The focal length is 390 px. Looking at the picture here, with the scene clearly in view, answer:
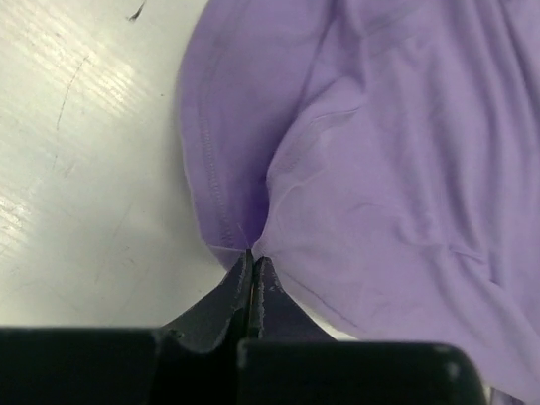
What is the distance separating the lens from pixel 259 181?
251 millimetres

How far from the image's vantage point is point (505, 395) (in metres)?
0.407

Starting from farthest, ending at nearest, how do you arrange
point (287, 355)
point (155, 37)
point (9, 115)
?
point (155, 37) > point (9, 115) > point (287, 355)

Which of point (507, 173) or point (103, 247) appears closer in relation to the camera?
point (103, 247)

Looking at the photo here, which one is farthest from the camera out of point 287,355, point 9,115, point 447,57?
point 447,57

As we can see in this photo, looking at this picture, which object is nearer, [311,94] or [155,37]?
[155,37]

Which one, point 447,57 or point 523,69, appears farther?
point 523,69

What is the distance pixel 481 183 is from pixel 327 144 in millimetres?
153

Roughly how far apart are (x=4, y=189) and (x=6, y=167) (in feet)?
0.036

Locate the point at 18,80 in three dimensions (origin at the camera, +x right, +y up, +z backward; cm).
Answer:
(-12.1, 5.8, -18.8)

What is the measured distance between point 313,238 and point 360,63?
0.123 m

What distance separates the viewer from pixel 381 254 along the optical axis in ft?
0.995

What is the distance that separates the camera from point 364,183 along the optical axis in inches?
11.22

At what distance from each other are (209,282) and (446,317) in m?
0.219

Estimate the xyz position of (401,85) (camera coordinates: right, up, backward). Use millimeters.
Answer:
(95, 84, -282)

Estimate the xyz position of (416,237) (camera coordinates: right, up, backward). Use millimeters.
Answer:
(118, -29, -310)

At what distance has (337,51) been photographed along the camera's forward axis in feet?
0.851

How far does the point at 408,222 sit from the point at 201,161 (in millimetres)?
173

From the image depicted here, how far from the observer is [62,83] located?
0.196m

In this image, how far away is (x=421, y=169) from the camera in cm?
29.8

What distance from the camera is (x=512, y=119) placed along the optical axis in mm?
326

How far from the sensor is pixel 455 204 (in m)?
0.319

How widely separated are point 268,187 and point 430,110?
145 mm
